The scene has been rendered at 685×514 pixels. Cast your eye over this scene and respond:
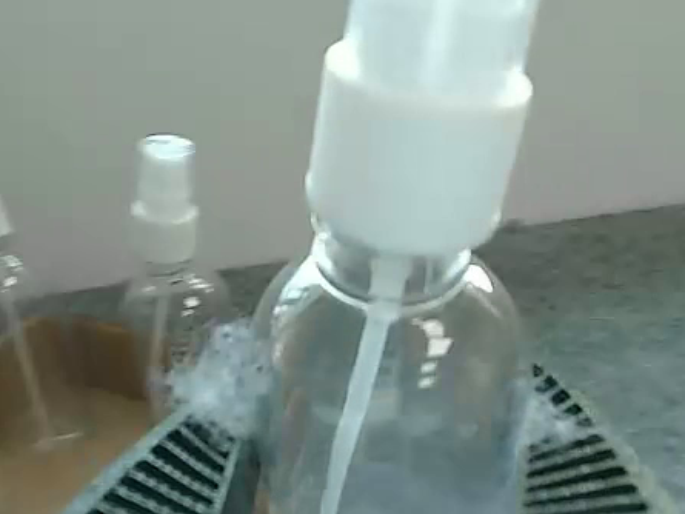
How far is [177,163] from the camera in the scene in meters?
0.23

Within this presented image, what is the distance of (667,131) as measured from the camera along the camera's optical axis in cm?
49.9

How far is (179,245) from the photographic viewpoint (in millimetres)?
238

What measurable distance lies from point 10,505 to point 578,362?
26.6 centimetres

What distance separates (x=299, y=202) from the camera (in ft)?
1.50

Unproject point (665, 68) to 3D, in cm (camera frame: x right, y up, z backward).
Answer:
(21.6, 12.6, -47.8)

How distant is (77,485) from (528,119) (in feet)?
1.16

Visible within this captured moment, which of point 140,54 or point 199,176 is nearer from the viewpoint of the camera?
point 140,54

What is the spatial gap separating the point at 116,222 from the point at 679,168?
1.299ft

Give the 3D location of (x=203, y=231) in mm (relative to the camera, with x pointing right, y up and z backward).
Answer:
(-90, 17, -450)

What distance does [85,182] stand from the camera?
16.53 inches

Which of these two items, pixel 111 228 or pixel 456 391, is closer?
pixel 456 391

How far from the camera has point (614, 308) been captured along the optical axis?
39.1 centimetres

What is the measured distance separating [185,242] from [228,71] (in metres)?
0.20

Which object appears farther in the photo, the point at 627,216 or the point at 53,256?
the point at 627,216

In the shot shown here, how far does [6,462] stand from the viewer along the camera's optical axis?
0.30m

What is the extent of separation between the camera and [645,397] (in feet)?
1.05

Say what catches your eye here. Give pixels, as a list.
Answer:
- held bottle (379,423)
